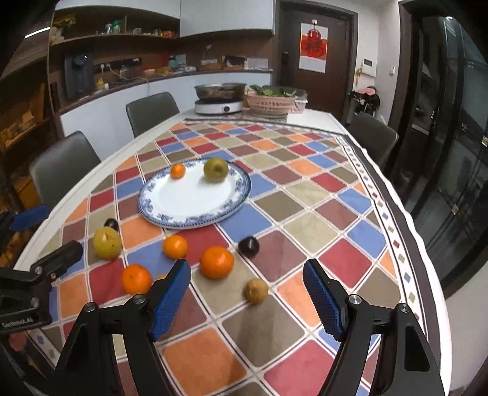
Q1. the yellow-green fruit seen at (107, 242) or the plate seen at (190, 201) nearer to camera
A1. The yellow-green fruit

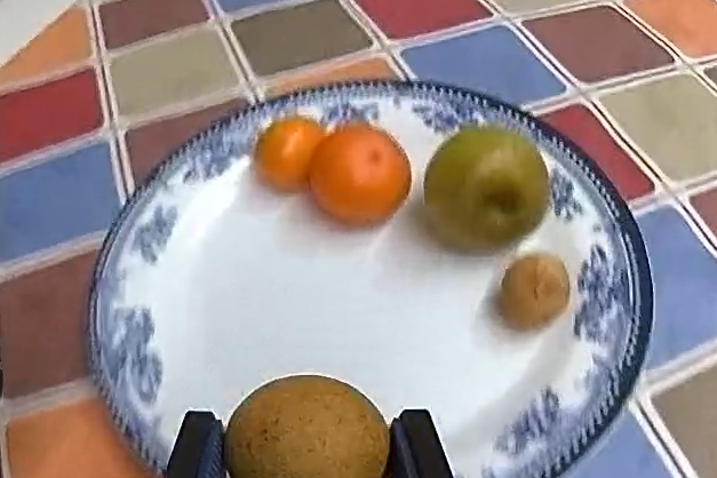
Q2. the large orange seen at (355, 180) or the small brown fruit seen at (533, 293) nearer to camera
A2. The small brown fruit

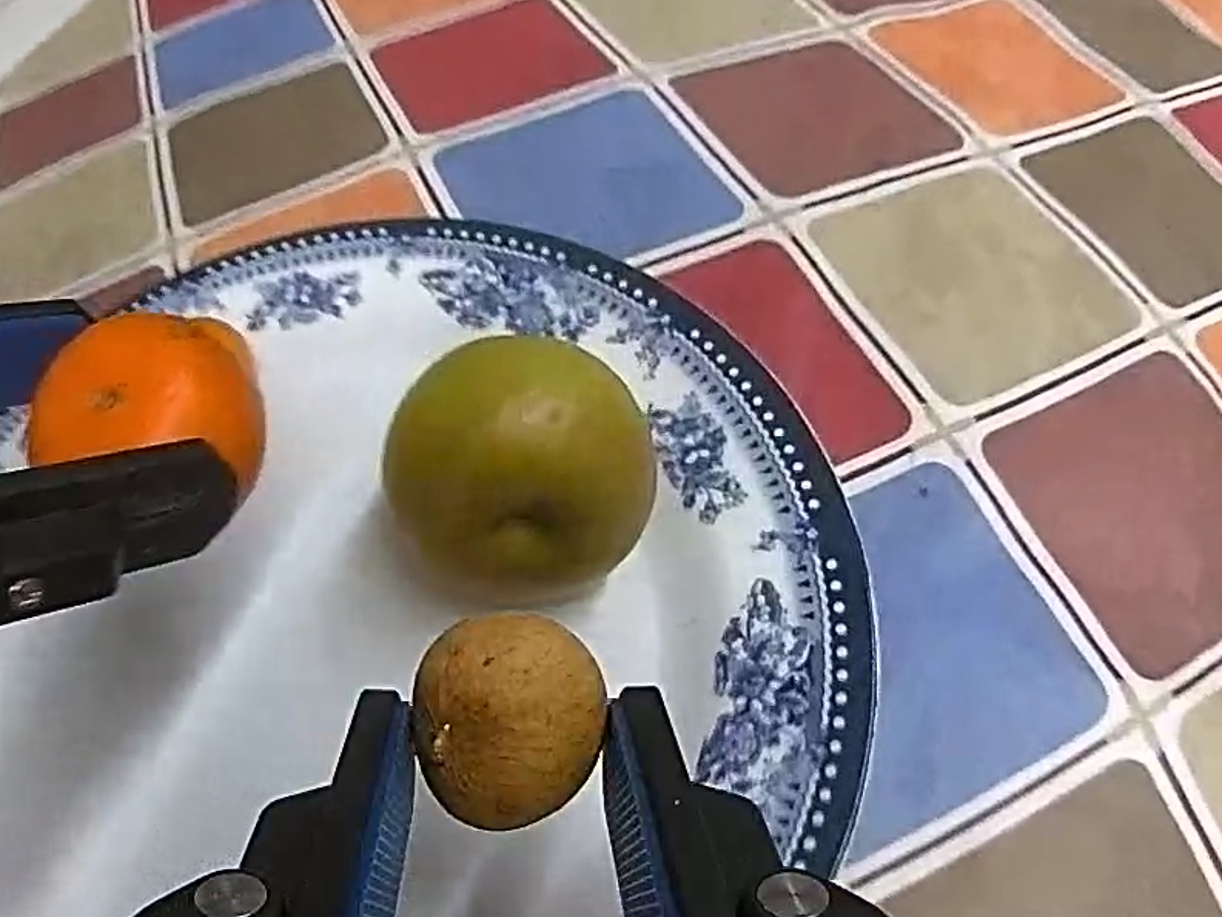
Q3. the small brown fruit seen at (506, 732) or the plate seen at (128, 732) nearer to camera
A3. The small brown fruit

